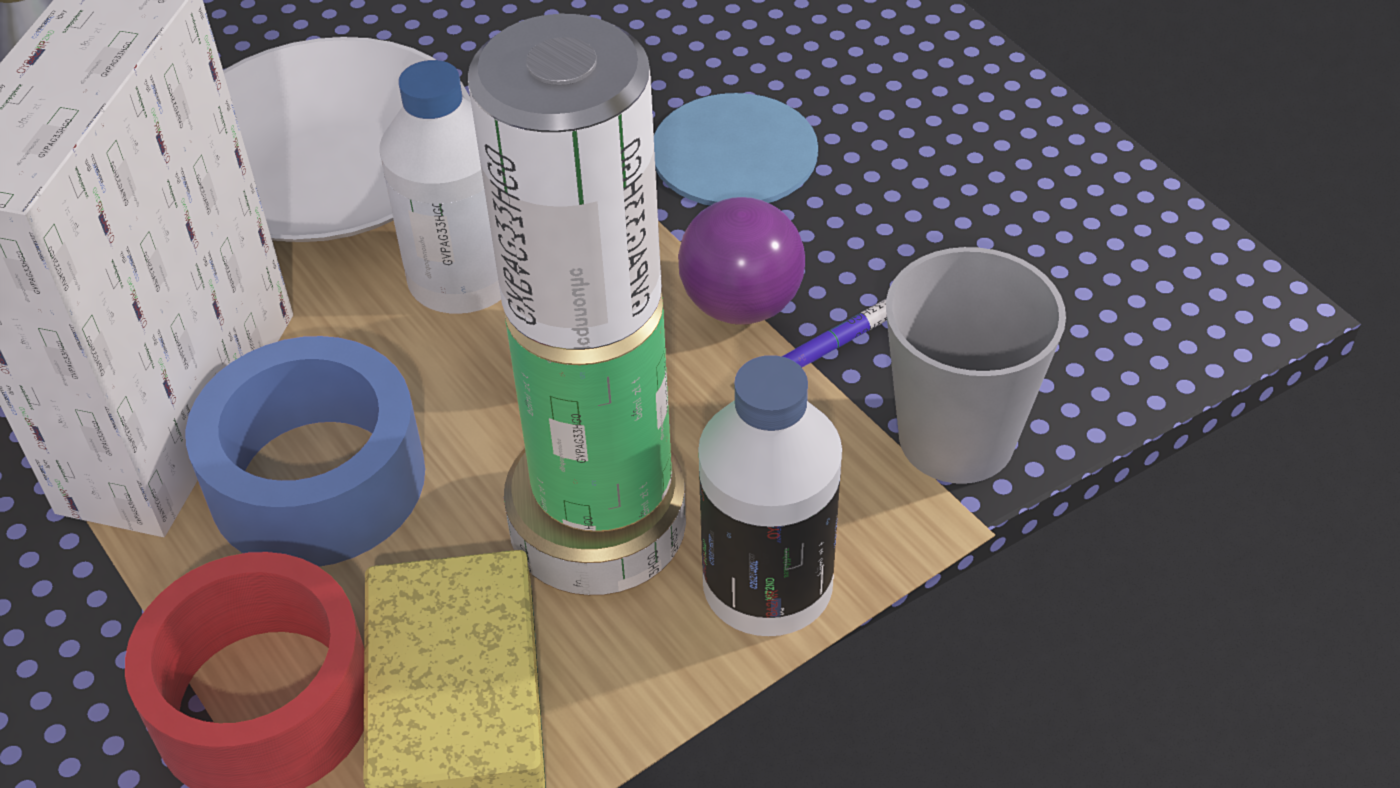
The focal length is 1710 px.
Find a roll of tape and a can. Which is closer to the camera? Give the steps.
Roll of tape: at (223, 620), depth ~ 77.5 cm
Can: at (569, 184), depth ~ 62.0 cm
Comparison: 62.0 < 77.5
Closer to the camera: can
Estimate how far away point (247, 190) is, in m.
0.85
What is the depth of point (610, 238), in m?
0.65
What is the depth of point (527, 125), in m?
0.60
